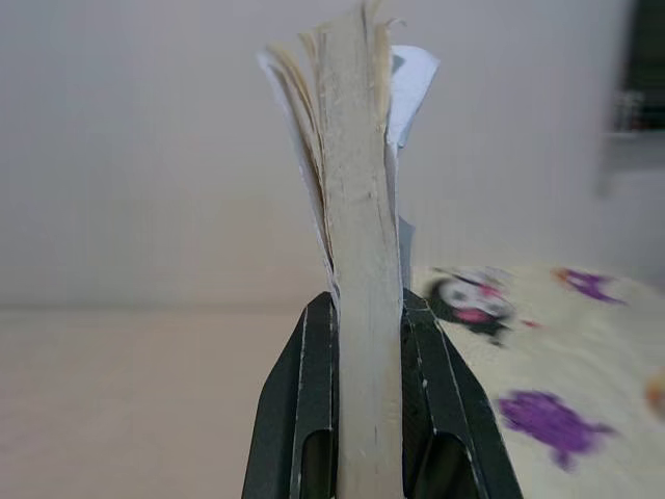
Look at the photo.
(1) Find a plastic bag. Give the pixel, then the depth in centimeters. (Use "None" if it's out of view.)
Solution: None
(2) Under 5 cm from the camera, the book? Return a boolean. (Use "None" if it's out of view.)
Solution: False
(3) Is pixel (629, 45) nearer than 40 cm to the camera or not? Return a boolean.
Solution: False
